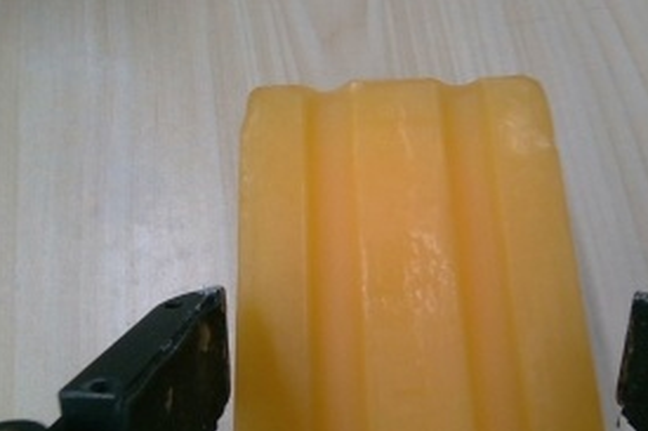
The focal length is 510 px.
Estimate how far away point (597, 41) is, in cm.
22.4
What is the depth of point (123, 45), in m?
0.225
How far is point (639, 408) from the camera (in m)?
0.091
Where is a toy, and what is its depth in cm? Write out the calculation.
Location: (411, 314)
Opposite edges: (239, 319), (585, 319)
Apparent size = 585 - 239 = 346 px
Actual size: about 7.0 cm
Distance from the camera = focal length * actual size / apparent size = 510 * 7.0 / 346 = 10.3 cm
